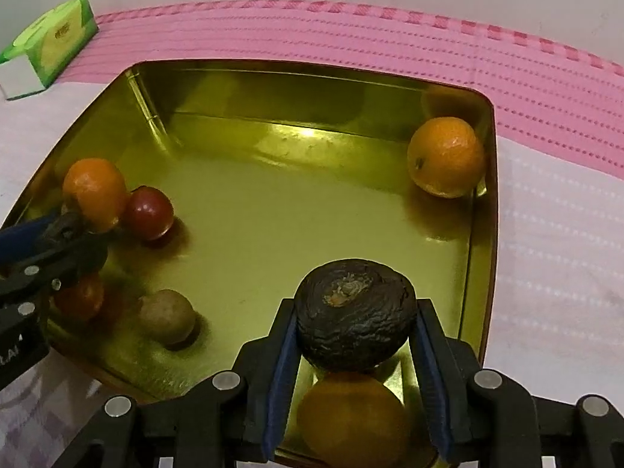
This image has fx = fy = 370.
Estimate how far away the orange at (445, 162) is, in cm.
18.5
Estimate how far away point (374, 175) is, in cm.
20.8
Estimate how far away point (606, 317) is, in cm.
15.5
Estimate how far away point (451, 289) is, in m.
0.169
